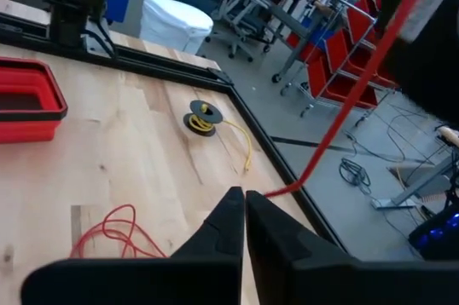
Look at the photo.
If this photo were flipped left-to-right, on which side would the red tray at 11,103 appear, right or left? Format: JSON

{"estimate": "right"}

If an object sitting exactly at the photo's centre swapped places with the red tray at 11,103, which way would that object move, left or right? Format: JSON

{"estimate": "left"}

